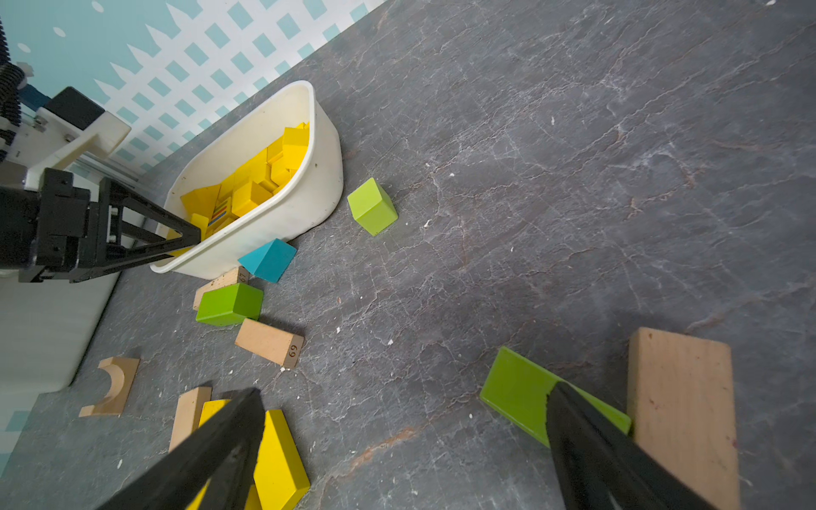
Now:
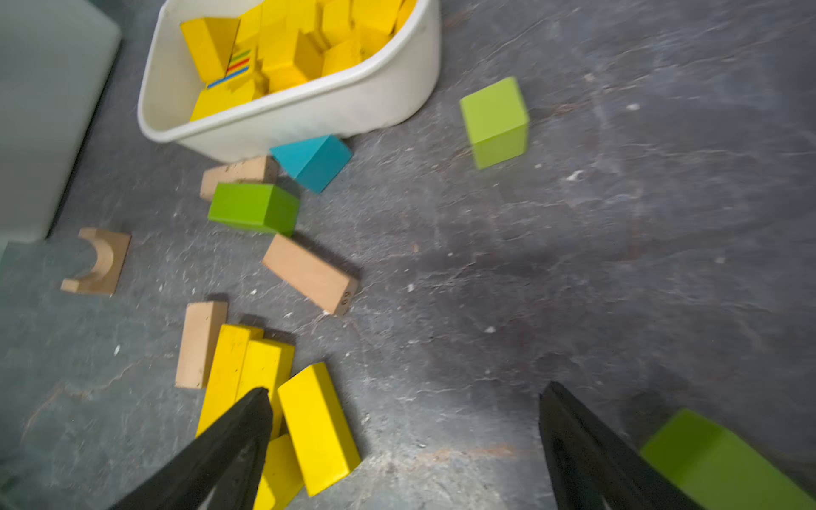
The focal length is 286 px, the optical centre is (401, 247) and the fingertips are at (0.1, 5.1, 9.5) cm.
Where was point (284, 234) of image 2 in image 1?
[252, 318]
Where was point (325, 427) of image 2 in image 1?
[281, 464]
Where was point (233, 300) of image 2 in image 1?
[215, 384]
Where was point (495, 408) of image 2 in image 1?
[399, 400]
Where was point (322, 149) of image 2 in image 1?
[271, 249]
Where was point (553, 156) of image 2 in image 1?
[414, 215]
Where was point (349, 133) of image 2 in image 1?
[291, 236]
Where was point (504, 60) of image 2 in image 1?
[381, 167]
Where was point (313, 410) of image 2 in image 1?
[270, 452]
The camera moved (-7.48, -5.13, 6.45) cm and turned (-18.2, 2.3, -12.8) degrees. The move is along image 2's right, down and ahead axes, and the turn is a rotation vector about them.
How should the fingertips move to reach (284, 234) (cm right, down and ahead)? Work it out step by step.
Match in image 1: (252, 318)
Lens distortion: small
With the camera's turn undone = (252, 318) rotated by (18.2, -2.3, 12.8) degrees = (236, 191)
Shift in x = 236 - 284 = -48 px
Pixels from centre = 236 - 401 = -165 px
Depth = (focal length × move right - pixels from centre × move ahead) / shift = (286 × (-7.48) - (-165) × 6.45) / (-48) = (-2139.28 - (-1064.25)) / (-48) = -1075.03 / (-48) = 22.4 cm
Right of the camera ≈ -9.1 cm
Down from the camera ≈ -0.9 cm
From the fingertips = (right, down, depth) - fingertips = (-9.1, -0.9, 22.4) - (0.1, 5.1, 9.5) = (-9.2, -6.0, 12.9) cm
Would closing now pinch that exact spot? no
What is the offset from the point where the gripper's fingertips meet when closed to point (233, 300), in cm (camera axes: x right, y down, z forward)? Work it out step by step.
Match in image 1: (215, 384)
Lens distortion: small, but non-square pixels can throw off triangulation
Estimated depth ≈ 23.6 cm
Right of the camera ≈ -13.9 cm
Down from the camera ≈ 4.1 cm
From the fingertips = (right, down, depth) - fingertips = (-13.9, 4.1, 23.6) - (0.1, 5.1, 9.5) = (-14.0, -1.0, 14.1) cm
Would closing now pinch that exact spot? no
